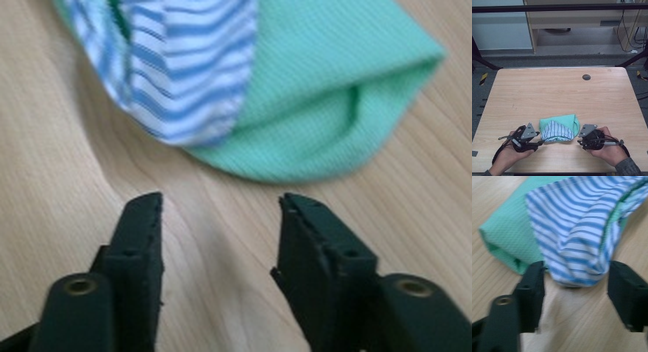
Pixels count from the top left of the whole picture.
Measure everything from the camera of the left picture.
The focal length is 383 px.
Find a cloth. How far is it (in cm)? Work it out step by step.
Position in the image: (274, 86)
Edges: (254, 58), (397, 123)
Apparent size = √((397 − 254)² + (123 − 58)²) = 157 px
Actual size ≈ 6.5 cm
Depth = focal length × actual size ÷ apparent size = 383 × 6.5 ÷ 157 = 15.9 cm
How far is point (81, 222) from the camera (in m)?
0.13
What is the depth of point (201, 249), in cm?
13.5
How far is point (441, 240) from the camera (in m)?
0.15
